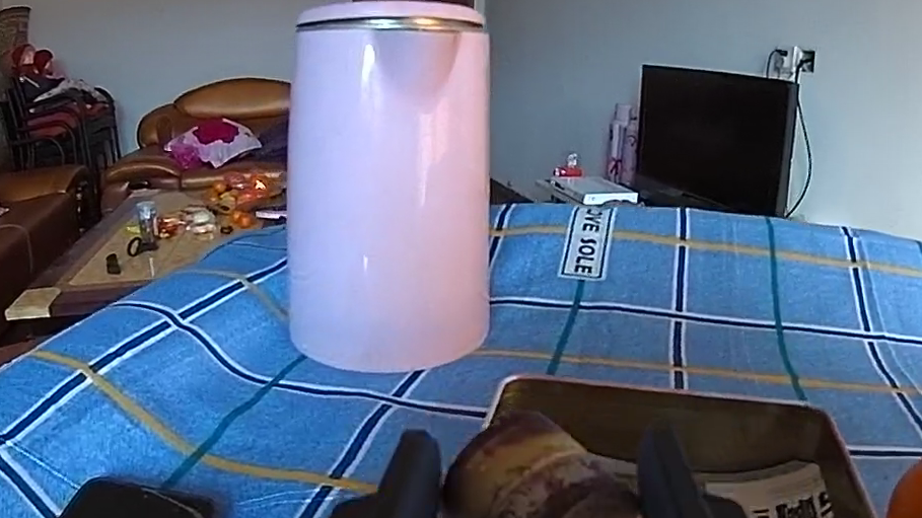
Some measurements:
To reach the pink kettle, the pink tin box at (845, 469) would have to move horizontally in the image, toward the left.
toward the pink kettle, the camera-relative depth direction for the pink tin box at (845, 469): farther
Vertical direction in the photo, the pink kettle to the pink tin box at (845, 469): down.
